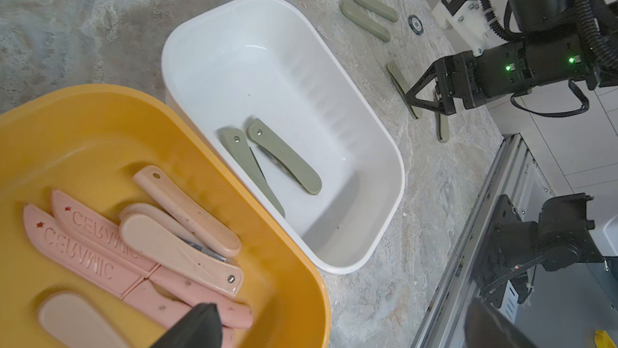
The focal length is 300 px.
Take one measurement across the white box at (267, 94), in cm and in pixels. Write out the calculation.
Physical span ≈ 24.1 cm
Opposite edges: (197, 16), (387, 226)
Apparent span = sqrt((387 - 197)^2 + (226 - 16)^2) = 283 px
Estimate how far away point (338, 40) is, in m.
0.426
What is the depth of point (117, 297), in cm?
21.0
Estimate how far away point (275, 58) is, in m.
0.347
